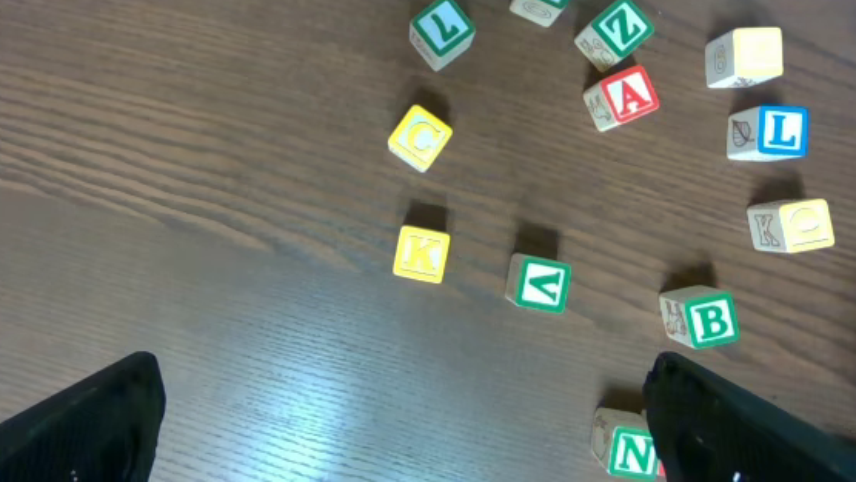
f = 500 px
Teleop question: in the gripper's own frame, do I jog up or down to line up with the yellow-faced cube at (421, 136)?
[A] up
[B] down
B
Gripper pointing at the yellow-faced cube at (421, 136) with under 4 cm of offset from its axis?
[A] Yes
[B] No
A
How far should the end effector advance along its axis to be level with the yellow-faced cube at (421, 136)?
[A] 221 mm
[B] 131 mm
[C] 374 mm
A
